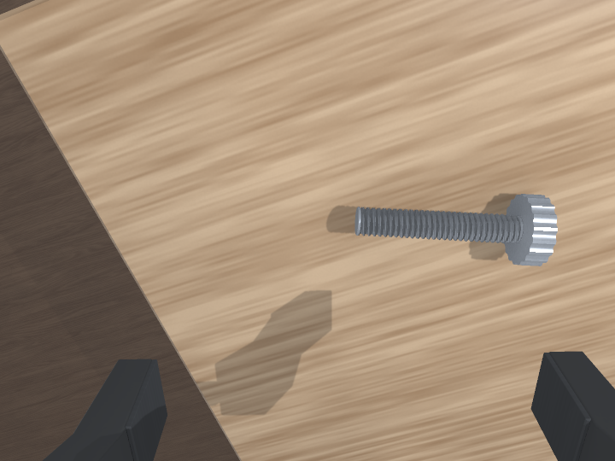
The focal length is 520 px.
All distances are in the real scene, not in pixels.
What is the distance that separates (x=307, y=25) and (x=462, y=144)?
0.08 m

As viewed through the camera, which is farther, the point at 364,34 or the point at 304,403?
the point at 304,403

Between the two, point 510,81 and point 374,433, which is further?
point 374,433

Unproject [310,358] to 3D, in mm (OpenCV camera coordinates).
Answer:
(1, 64, 255)

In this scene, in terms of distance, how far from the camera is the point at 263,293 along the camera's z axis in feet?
0.78

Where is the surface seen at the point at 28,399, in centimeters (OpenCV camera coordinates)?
(-73.2, 44.5, 135.5)

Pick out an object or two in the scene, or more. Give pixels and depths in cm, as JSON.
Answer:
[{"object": "bolt", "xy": [516, 230], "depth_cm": 20.4}]

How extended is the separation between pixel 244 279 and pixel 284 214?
37mm

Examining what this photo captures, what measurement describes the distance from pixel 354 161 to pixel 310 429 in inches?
5.95

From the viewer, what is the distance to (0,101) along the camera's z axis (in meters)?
1.01

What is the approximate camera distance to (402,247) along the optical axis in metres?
0.23

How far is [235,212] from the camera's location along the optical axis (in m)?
0.22

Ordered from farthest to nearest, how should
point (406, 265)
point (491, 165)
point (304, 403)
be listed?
1. point (304, 403)
2. point (406, 265)
3. point (491, 165)

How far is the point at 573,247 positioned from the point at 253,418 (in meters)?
0.18

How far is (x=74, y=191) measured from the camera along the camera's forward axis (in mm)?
1097

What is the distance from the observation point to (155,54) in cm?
19.1

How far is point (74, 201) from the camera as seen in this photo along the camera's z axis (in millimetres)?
1106

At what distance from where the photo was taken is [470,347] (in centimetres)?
25.2
